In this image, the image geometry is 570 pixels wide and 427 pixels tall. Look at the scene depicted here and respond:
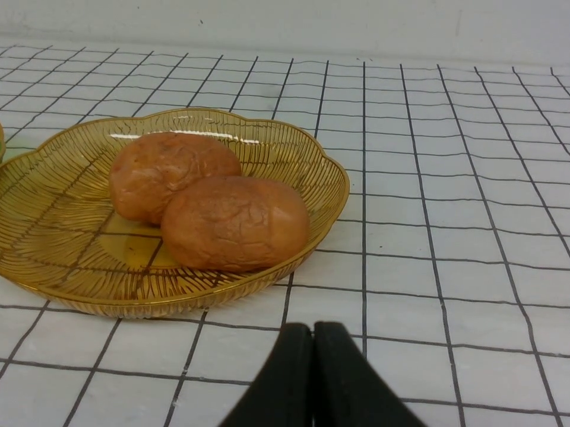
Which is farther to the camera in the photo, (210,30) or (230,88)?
(210,30)

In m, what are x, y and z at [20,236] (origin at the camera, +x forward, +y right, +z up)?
(0.372, -0.180, -0.016)

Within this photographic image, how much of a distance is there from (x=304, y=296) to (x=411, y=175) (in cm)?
18.7

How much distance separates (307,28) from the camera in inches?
28.63

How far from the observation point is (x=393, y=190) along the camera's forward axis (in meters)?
0.454

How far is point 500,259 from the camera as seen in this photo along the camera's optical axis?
37.9cm

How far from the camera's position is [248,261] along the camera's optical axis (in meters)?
0.335

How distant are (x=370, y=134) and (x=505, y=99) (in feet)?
0.640

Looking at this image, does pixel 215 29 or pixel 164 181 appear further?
pixel 215 29

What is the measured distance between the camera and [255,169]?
45.6 cm

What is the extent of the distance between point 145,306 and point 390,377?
13.8cm

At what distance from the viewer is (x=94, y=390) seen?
11.15 inches

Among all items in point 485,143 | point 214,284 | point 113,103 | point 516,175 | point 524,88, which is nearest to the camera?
point 214,284

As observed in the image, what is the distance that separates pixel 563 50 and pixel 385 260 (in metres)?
0.502

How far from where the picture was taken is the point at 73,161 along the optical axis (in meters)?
0.442

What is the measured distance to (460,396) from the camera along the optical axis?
0.923 ft

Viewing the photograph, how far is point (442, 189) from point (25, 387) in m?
0.339

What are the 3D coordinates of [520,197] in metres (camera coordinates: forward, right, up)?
(0.448, 0.196, 0.014)

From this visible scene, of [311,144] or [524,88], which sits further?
[524,88]

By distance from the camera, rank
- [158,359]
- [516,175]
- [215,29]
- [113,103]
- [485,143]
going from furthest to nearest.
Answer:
[215,29], [113,103], [485,143], [516,175], [158,359]

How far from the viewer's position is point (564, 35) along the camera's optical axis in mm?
690

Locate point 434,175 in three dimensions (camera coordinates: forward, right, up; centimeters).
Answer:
(47.7, 13.3, 3.3)

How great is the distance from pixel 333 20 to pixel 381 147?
0.902 feet
